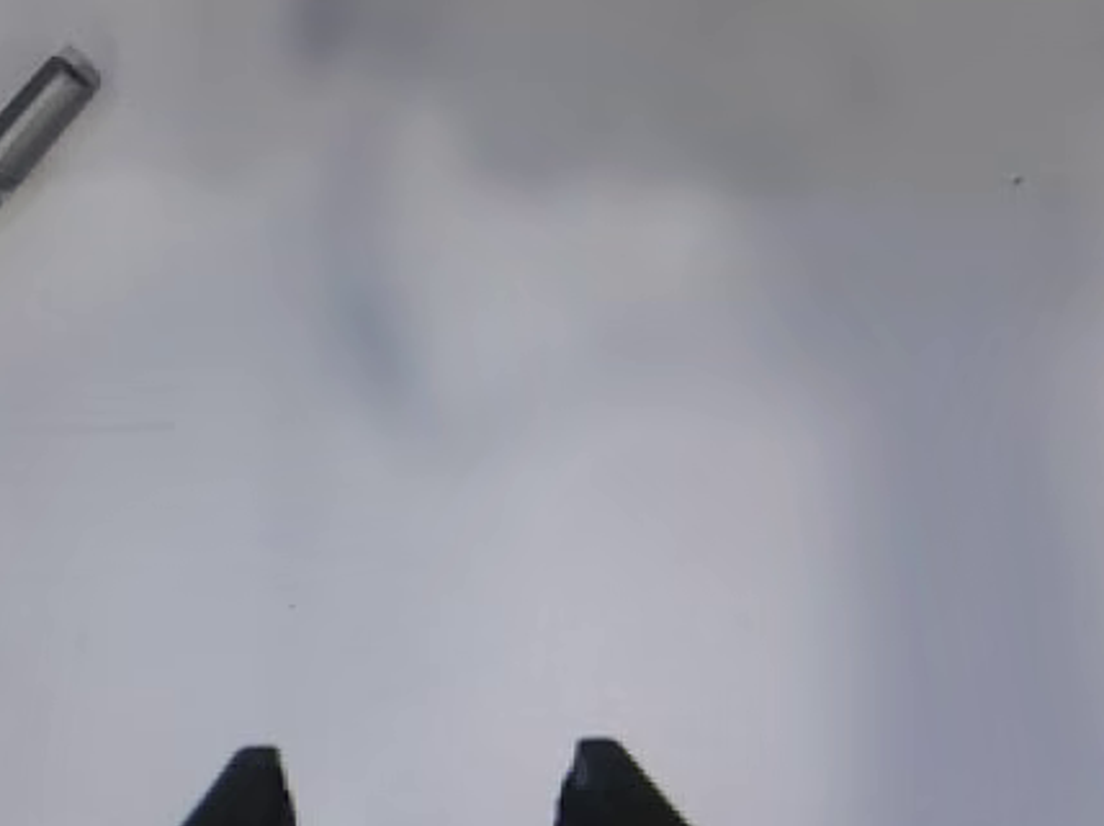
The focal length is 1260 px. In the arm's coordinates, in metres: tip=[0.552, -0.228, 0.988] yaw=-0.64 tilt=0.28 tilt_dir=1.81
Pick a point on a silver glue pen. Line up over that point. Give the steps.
Silver glue pen: at (29, 124)
Spot straight below the gripper: (568, 428)
Gap right in the image ~ -0.131 m
Gap up in the image ~ 0.069 m
Image right, in the arm's axes = (cos(yaw), sin(yaw)) = (cos(-0.64), sin(-0.64)) = (0.802, -0.597)
Image up, in the arm's axes = (-sin(yaw), cos(yaw)) = (0.597, 0.802)
Move = gap right * image right + gap up * image up = -0.131 * (0.802, -0.597) + 0.069 * (0.597, 0.802) = (-0.064, 0.134) m
Target = tip + move = (0.552, -0.228) + (-0.064, 0.134) = (0.488, -0.094) m
Distance to move = sqrt((-0.064)**2 + 0.134**2) = 0.148 m
Lined up before the move (within 0.02 m)? 0.148 >= 0.02, so no
